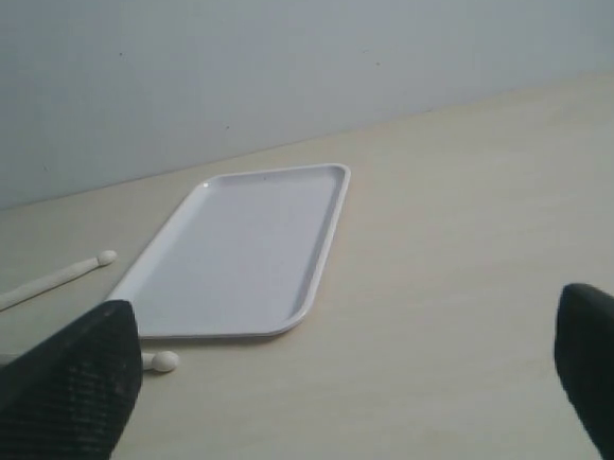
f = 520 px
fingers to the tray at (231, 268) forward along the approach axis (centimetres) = 33.0
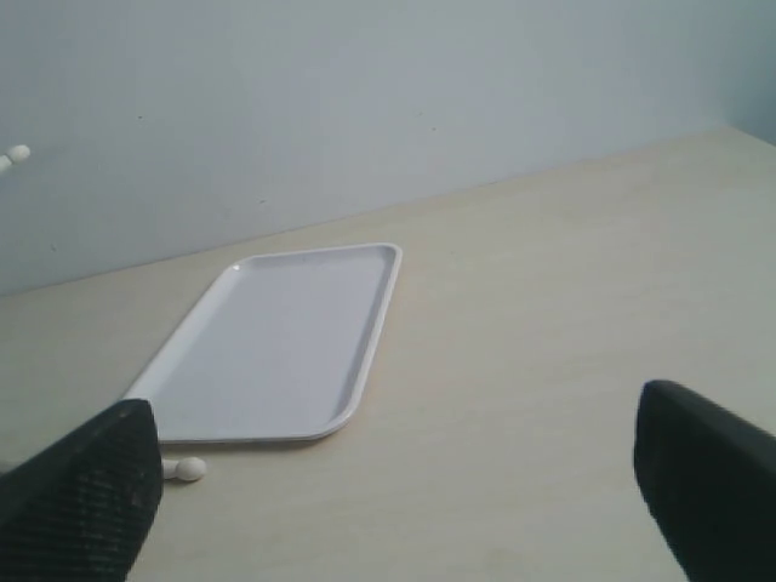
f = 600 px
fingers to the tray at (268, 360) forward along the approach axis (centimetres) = 33.1
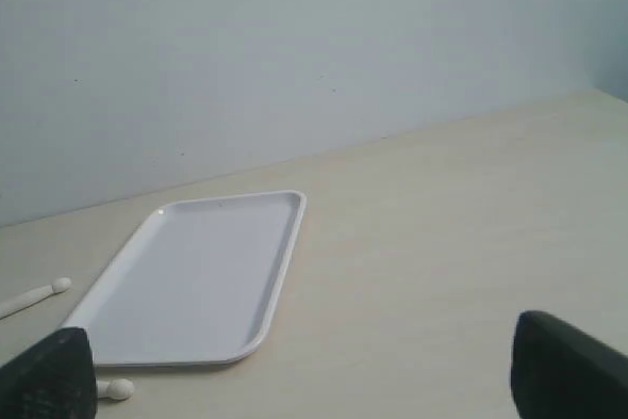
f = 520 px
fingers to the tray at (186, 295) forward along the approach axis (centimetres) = 33.0
